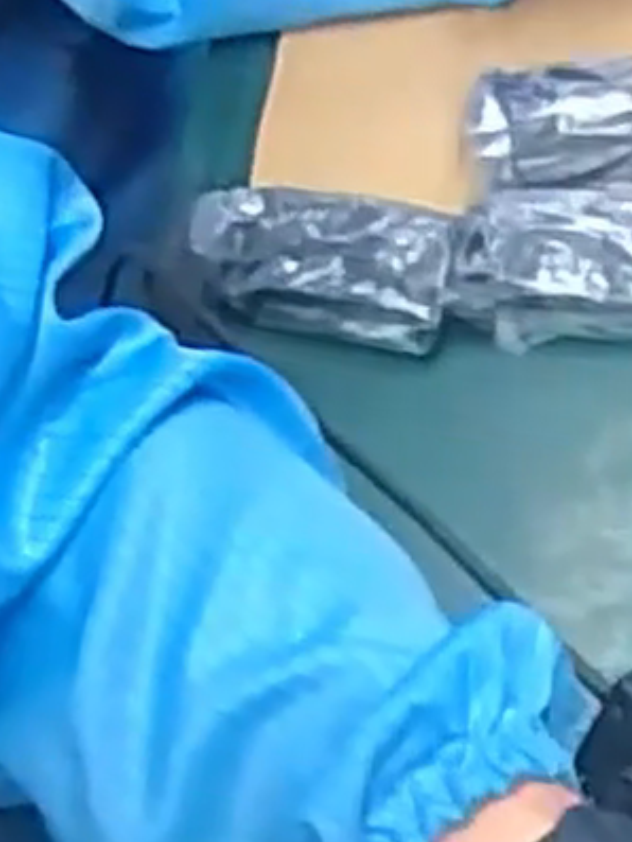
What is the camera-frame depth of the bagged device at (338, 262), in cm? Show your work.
Edge pixels: (187, 237), (447, 286)
Physical span across the view ≈ 8.2 cm
Apparent span = √((447 - 187)² + (286 - 237)²) = 265 px
Focal length ≈ 1620 px
Depth = focal length · physical span / apparent span = 1620 · 8.2 / 265 = 50.1 cm
